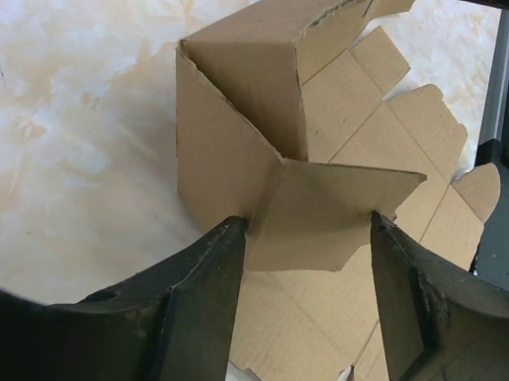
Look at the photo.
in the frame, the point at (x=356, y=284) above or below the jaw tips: below
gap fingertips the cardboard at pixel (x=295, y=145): 4.3 cm
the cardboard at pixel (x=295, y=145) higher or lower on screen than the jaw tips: higher
